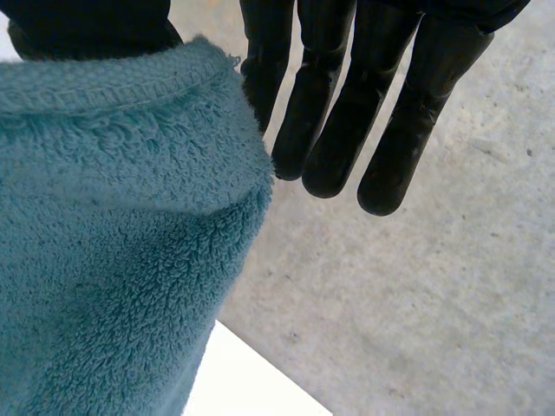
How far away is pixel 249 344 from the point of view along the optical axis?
70.3cm

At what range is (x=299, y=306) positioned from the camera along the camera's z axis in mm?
677

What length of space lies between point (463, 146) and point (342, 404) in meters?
0.526

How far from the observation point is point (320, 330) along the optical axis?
663 mm

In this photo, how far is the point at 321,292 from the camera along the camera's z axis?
665mm

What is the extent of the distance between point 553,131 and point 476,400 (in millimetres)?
475

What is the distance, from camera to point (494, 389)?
574 mm

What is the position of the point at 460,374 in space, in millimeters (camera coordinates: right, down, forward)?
(325, 296, 590)

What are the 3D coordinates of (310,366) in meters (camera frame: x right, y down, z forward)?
(0.070, 0.315, 0.665)

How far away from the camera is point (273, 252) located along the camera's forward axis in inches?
27.45

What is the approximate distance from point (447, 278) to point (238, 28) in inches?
26.04

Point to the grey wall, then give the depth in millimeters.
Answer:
(416,287), 617 millimeters

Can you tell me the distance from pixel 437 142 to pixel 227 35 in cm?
49.5

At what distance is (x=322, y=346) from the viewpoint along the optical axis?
2.167 ft

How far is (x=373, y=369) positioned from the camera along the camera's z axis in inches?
24.88
